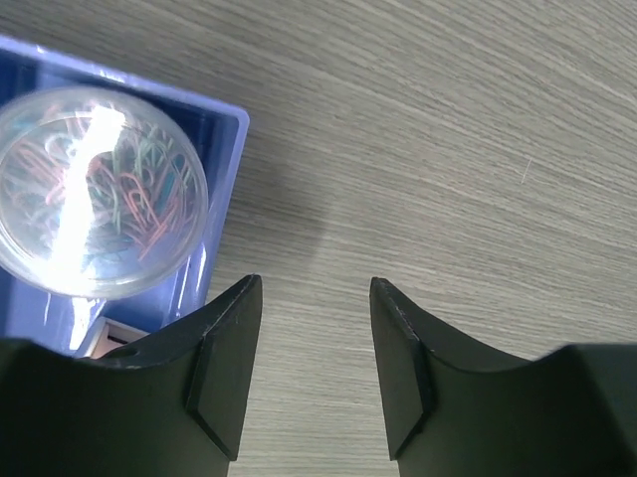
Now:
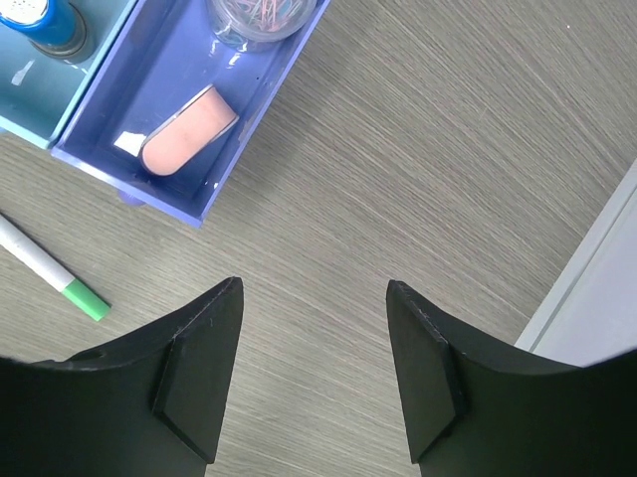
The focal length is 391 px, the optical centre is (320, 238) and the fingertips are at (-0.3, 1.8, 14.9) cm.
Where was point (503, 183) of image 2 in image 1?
[569, 249]
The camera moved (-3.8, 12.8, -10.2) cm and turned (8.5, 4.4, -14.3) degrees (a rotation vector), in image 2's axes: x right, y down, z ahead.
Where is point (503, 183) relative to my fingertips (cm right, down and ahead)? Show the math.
Match in image 1: (569, 249)
Lens distortion: small
Corrected for the turn = (569, 249) rotated by (-8.5, -4.4, 14.3) degrees = (518, 362)
Disparity in y = 362 - 183 = 179 px
Pixels from centre = 362 - 238 = 124 px
Depth = (focal length · move down - pixels from centre · move ahead) / disparity = (391 · 12.8 - 124 · (-10.2)) / 179 = (5004.8 - (-1264.8)) / 179 = 6269.6 / 179 = 35.0 cm
Right of the camera = (x - centre x) · depth / focal length = (503 - 320) · 35.0 / 391 = 16.4 cm
Down from the camera = (y - centre y) · depth / focal length = (183 - 238) · 35.0 / 391 = -4.9 cm
Offset = (right, down, depth) - fingertips = (16.4, -4.9, 35.0) - (-0.3, 1.8, 14.9) = (16.7, -6.7, 20.1) cm
Between the fingers? no
